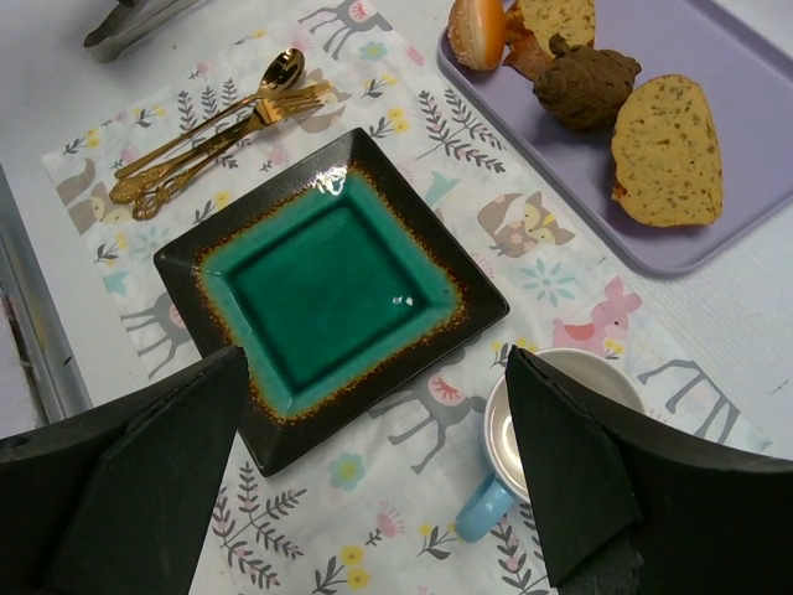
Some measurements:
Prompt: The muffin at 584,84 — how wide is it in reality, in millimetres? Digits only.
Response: 65

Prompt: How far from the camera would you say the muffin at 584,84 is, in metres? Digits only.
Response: 0.353

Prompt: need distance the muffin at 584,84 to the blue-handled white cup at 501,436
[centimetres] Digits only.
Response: 26.5

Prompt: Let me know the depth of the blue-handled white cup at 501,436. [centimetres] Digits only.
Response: 24.9

